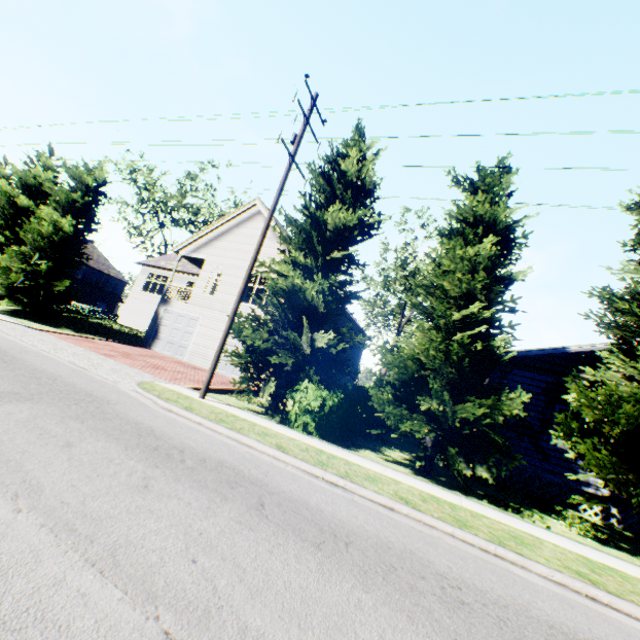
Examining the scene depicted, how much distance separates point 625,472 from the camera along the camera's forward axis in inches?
300

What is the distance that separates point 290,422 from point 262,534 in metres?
7.81

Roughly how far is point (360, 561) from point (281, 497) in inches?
56.5

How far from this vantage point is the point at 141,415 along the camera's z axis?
21.3ft

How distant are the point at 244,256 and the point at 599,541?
1980 cm

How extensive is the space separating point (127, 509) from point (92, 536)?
0.51 meters

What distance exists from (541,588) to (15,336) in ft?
50.1

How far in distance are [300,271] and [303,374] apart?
380cm

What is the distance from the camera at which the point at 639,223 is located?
913 centimetres

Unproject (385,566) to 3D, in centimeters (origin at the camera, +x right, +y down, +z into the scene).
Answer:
(69, 259, 347)

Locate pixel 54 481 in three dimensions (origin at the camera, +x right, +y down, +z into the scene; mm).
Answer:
(-2468, 1494, 3094)

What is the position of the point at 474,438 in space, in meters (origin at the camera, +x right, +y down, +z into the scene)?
(4.63, 3.54, 9.80)

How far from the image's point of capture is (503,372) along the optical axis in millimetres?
12973

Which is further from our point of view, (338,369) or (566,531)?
(338,369)

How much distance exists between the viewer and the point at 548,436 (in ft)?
39.0

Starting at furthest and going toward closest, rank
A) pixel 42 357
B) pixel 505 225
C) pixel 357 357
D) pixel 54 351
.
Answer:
pixel 357 357 → pixel 54 351 → pixel 505 225 → pixel 42 357

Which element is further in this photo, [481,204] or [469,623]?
[481,204]

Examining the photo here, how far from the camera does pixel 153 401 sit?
801 cm

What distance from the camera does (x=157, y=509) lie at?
3163 mm

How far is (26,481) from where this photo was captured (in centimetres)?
295

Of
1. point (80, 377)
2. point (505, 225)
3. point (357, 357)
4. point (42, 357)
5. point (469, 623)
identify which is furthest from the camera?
point (357, 357)

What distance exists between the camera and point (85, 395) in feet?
21.5

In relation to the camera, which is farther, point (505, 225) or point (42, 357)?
point (505, 225)
